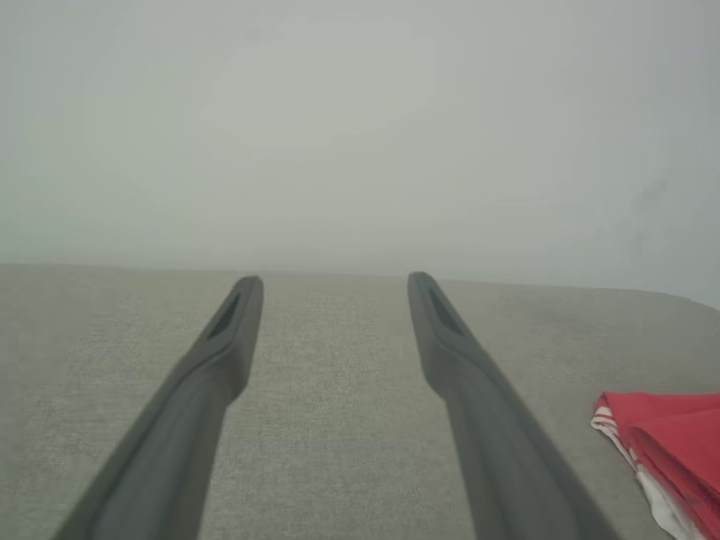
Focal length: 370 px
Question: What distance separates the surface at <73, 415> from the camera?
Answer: about 229 millimetres

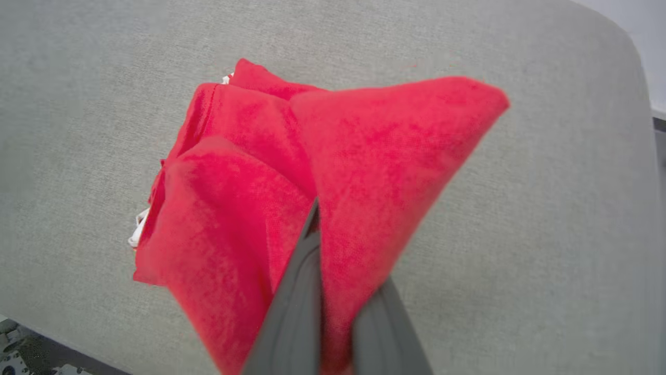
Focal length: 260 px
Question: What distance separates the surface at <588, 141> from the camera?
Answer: about 232 millimetres

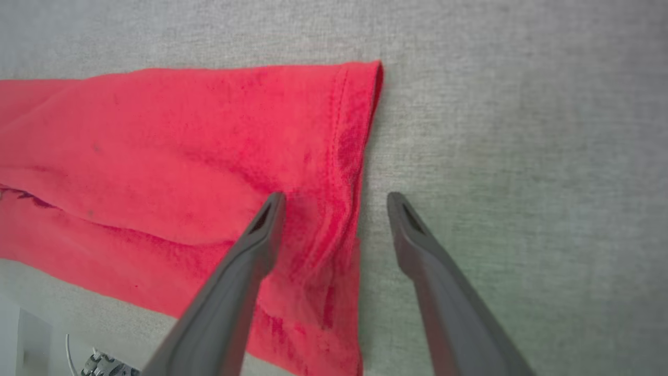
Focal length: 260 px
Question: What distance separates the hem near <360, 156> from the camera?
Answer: about 110 millimetres

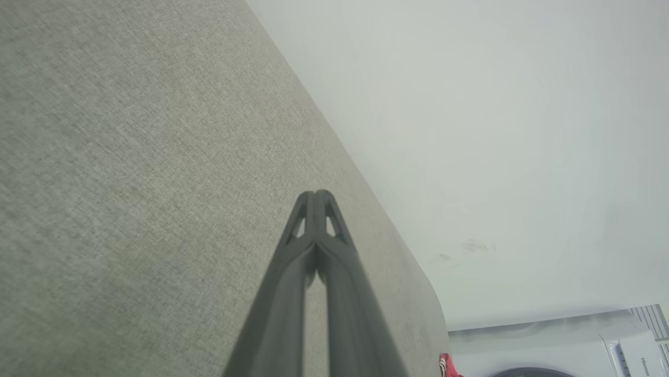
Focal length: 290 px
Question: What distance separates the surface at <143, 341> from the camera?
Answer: about 136 millimetres

